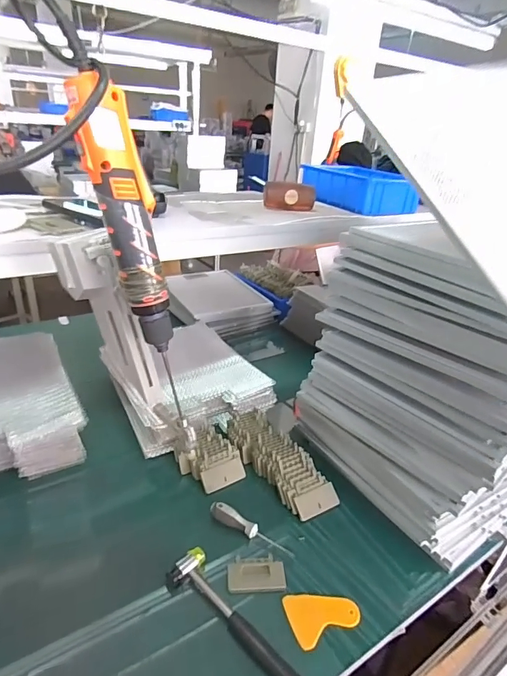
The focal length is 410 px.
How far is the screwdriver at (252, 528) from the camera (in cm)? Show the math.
Edge pixels: (211, 504), (292, 558)
Real size parallel to the image plane: about 16.2 cm
Size in pixels = sqrt((292 - 211)^2 + (558 - 504)^2) = 97 px
Distance = focal length * real size / size in pixels = 410 * 16.2 / 97 = 68.5 cm
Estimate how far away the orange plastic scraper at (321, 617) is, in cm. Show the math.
Edge pixels: (285, 615), (361, 615)
Real size parallel to the image plane: about 10.9 cm
Size in pixels = 361 - 285 = 76 px
Distance = focal length * real size / size in pixels = 410 * 10.9 / 76 = 58.8 cm
